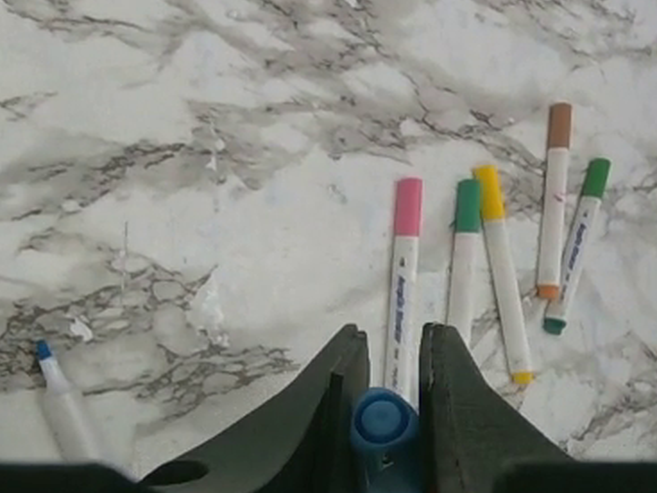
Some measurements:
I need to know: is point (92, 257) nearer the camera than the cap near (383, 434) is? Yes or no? no
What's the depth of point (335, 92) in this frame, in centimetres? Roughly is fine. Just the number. 35
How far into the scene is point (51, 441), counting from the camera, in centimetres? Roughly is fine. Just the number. 27
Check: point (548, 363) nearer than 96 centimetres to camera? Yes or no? yes
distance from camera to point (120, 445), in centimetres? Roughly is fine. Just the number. 28
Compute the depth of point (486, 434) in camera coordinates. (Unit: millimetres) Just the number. 85
